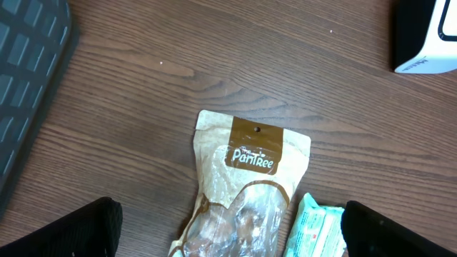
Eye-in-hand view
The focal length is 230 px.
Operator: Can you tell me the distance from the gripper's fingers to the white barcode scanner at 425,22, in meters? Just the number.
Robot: 0.34
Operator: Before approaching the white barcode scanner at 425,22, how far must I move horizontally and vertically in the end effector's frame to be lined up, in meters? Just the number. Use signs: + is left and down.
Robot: -0.24, -0.07
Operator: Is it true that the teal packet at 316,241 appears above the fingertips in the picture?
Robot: no
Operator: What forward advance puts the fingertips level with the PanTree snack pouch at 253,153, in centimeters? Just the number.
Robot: 17
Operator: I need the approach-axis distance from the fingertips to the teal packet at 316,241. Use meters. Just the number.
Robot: 0.13
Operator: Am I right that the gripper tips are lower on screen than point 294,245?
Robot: no
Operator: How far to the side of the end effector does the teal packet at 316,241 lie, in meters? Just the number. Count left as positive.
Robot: -0.11
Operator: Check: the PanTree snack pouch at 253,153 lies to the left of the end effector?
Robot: no
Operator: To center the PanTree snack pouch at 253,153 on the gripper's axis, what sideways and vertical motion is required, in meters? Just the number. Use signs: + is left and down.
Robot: -0.03, 0.08
